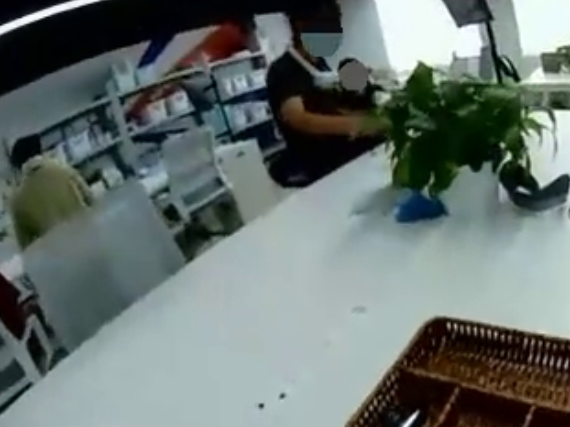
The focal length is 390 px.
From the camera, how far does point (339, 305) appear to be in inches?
25.35

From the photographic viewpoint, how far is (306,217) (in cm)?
109.6

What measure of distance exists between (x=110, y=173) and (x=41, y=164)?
313.3cm

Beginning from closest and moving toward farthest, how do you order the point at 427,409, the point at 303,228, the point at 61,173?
the point at 427,409, the point at 303,228, the point at 61,173

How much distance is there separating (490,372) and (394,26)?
5963 millimetres

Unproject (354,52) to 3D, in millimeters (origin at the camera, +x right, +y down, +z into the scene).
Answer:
(1040, -2712, 6000)

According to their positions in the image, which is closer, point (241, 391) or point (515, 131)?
point (241, 391)

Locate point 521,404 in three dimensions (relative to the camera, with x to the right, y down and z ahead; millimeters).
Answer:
(224, 184, 290)

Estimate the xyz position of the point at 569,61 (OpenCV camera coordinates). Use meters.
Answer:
(2.732, -1.679, 2.927)

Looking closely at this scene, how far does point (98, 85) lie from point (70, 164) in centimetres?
111.1

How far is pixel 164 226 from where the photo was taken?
3.669 feet

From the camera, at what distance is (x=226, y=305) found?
779 mm

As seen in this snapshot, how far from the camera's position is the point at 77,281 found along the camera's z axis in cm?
96.5

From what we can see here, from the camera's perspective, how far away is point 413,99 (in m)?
0.74

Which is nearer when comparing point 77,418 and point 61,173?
point 77,418

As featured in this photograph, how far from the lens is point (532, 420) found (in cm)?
27.6

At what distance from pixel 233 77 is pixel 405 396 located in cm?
561.9

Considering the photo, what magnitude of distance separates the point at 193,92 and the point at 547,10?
4479 millimetres

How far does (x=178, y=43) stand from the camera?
5139 mm

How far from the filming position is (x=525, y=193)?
70.9 centimetres

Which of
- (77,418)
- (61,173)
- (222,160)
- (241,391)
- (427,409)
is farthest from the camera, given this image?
(222,160)

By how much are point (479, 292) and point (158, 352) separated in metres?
0.59

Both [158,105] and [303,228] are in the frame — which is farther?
[158,105]
